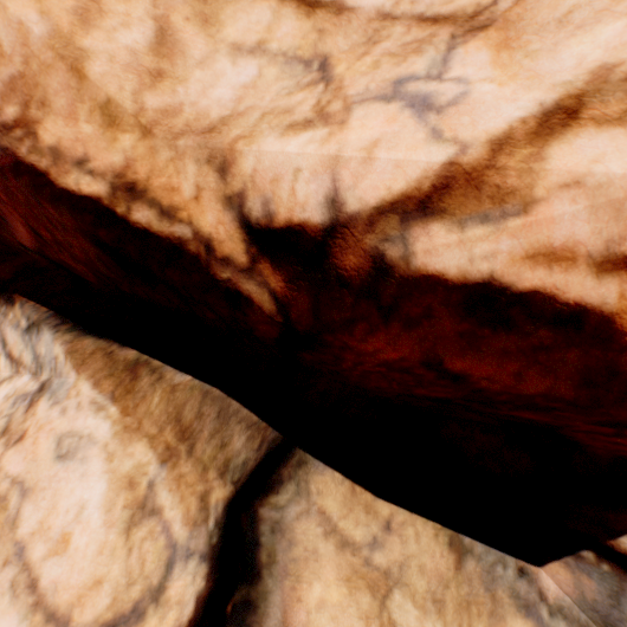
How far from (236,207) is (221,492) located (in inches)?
117

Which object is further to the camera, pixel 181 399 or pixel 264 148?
pixel 181 399

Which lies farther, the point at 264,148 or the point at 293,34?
the point at 293,34

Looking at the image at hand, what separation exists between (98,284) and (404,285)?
12.7ft

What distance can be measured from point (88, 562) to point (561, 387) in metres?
3.71

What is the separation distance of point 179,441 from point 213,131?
3.16 metres

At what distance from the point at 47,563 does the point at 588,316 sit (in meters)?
4.30

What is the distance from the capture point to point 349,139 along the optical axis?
254 centimetres

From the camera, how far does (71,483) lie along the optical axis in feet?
11.3

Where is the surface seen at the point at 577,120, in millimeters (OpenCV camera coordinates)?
(1572, -1156, 2159)

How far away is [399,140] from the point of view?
2.42 m

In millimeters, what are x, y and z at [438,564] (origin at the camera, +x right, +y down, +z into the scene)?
(1281, 2551, 4050)

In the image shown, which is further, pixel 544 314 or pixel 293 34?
pixel 293 34

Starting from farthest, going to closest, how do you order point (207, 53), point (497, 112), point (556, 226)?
point (207, 53) → point (497, 112) → point (556, 226)

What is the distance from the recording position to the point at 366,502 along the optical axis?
178 inches

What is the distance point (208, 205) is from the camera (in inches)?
120

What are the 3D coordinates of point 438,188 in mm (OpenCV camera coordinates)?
(785, -792, 2322)

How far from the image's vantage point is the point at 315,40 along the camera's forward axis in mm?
3118

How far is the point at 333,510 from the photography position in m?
4.35

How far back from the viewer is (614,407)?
2.44 metres

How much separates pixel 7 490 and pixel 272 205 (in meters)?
3.47

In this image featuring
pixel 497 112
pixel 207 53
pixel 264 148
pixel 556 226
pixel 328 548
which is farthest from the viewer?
pixel 328 548

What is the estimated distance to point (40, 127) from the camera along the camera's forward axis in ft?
9.87
